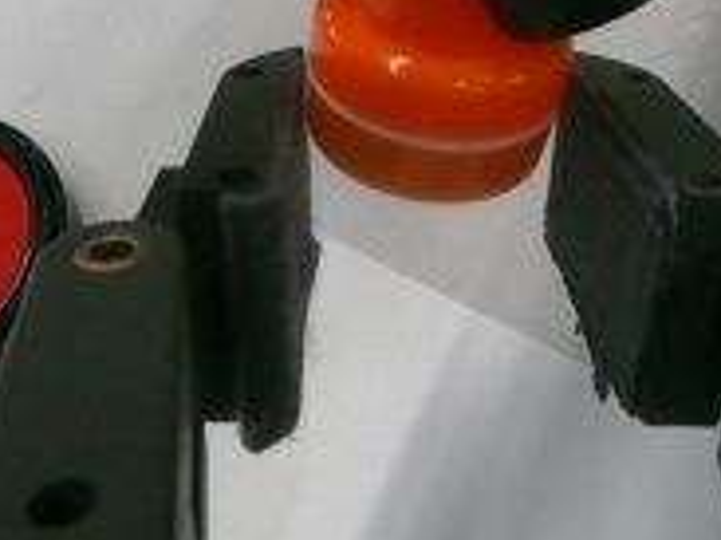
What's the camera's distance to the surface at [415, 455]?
The surface at [415, 455] sits about 15.6 centimeters away.
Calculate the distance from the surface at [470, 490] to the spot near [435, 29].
Close to 9.1 centimeters.
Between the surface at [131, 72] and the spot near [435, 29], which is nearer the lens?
The spot near [435, 29] is nearer the lens.
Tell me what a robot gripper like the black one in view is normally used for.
It is normally used for grasping and holding objects.
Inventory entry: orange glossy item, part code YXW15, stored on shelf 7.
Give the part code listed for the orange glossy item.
The part code listed for the orange glossy item is YXW15.
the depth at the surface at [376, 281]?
The camera is 17.3 centimeters from the surface at [376, 281].
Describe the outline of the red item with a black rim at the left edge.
The red item has a rounded, curved outline.
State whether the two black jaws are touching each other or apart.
The two black jaws are apart.
